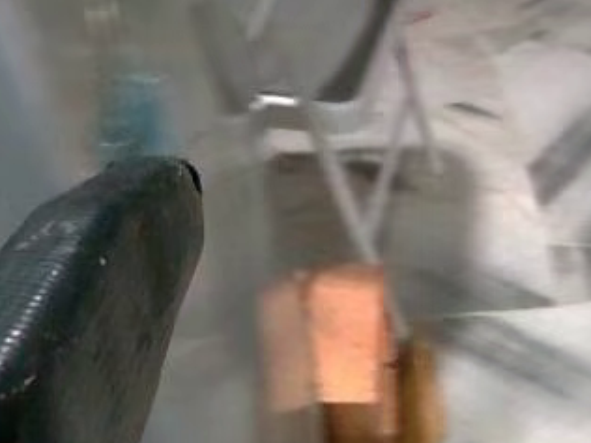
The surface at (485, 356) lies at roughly 1051 mm from the camera.
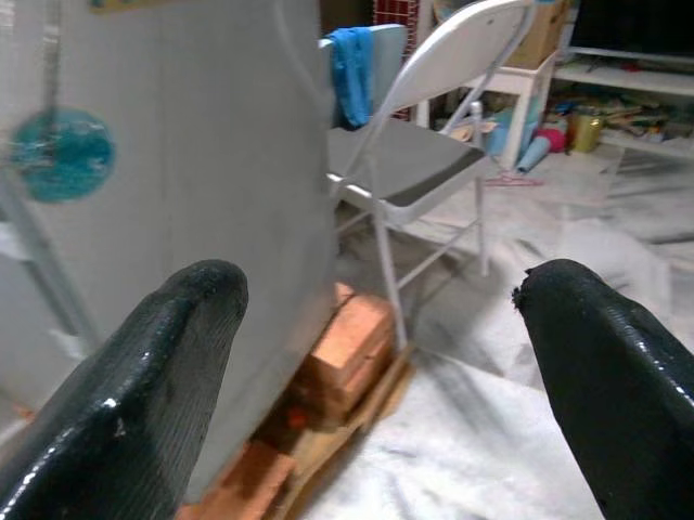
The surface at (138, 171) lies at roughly 376 mm from the camera.
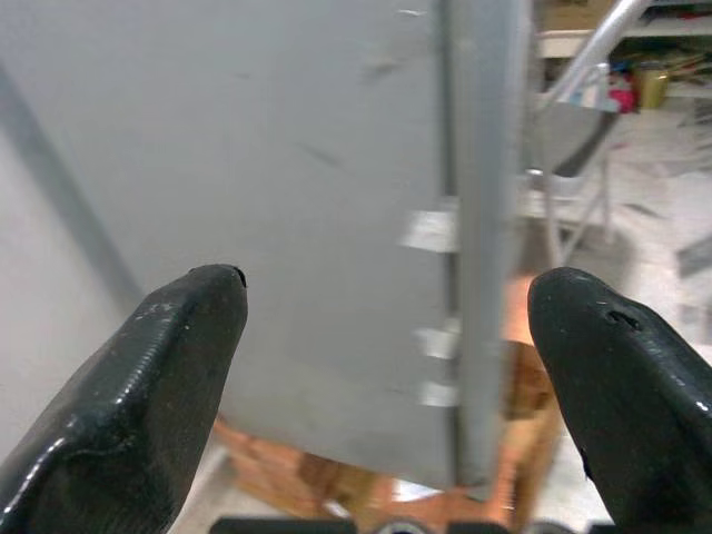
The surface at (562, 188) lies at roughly 857 mm from the camera.
